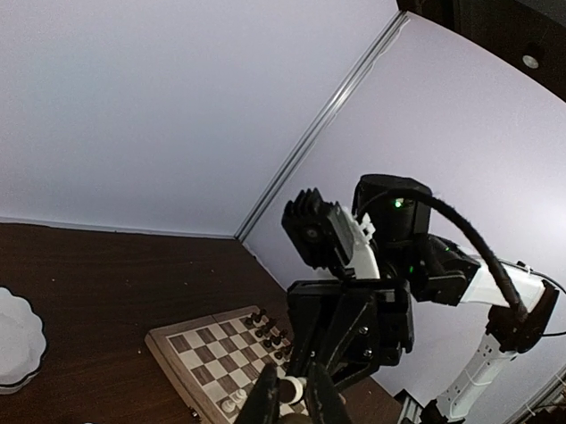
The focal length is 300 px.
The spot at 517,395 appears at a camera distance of 20.4 in.
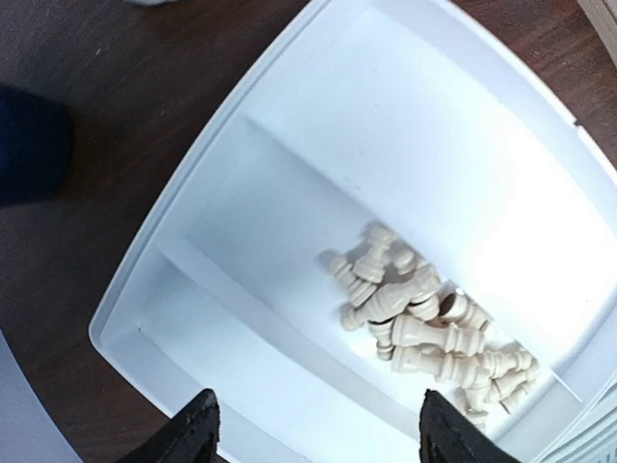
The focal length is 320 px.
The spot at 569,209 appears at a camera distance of 6.2 in.
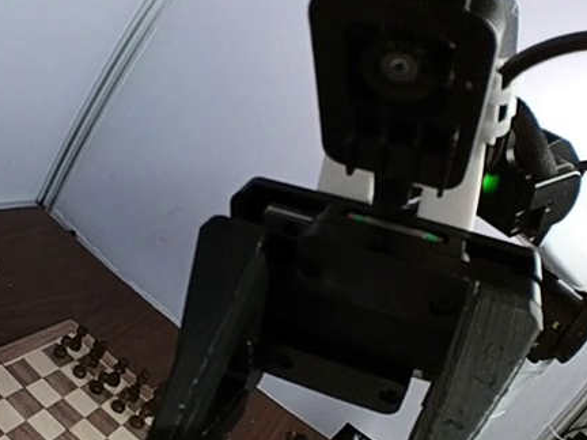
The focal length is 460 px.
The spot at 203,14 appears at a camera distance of 29.3 in.
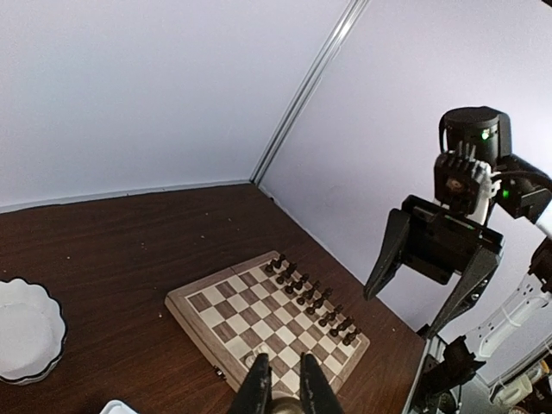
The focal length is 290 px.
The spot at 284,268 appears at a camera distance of 23.6 in.
